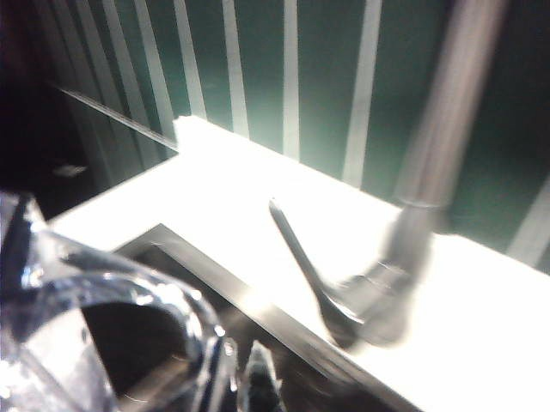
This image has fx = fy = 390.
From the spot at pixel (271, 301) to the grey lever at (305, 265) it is 12.5 centimetres.
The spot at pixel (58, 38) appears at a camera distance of 66.9 centimetres.
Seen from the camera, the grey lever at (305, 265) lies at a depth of 24.0 centimetres.
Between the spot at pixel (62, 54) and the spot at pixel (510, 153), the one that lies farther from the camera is the spot at pixel (62, 54).
